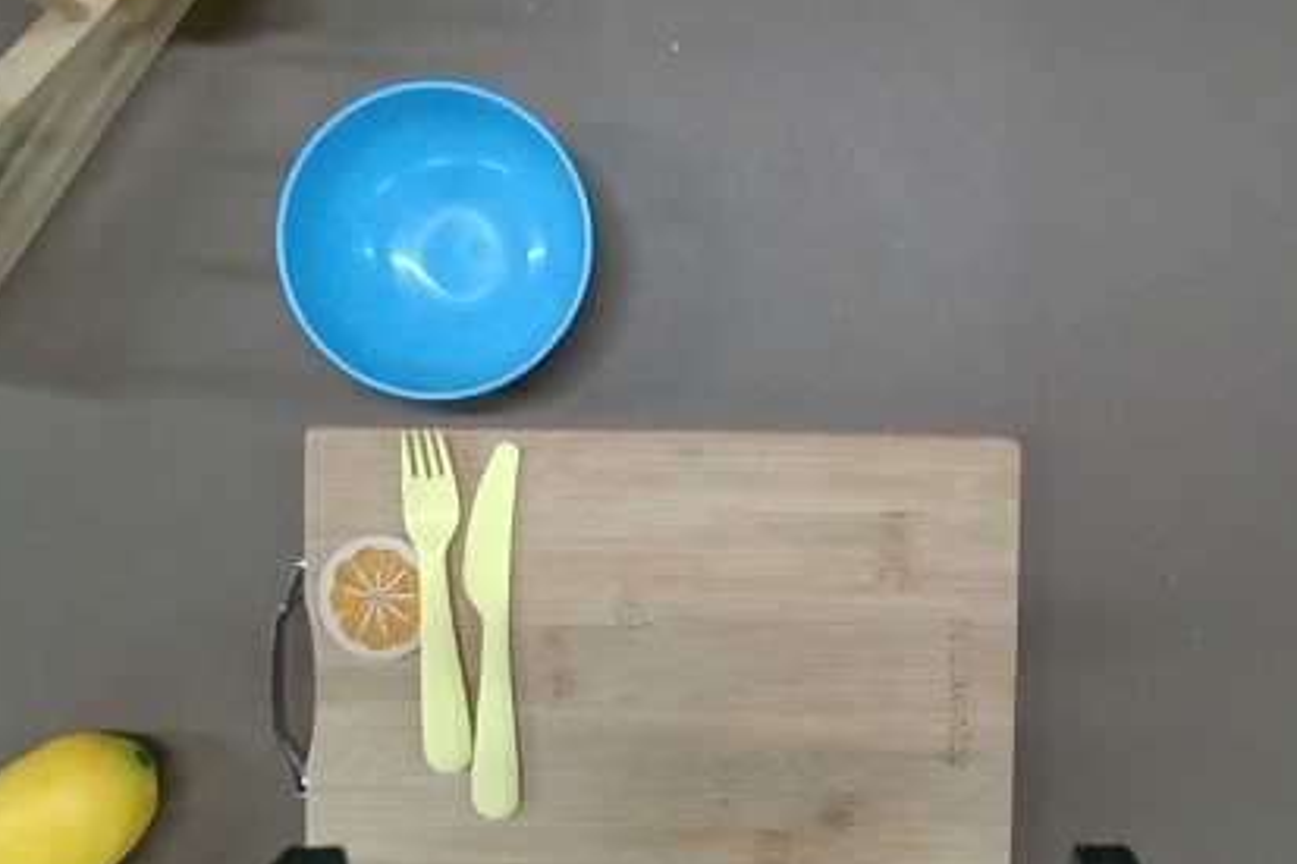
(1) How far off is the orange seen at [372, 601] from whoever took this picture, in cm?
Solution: 55.7
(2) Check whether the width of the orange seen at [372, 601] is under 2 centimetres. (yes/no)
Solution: No.
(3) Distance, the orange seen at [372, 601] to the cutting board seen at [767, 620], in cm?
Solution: 18.2
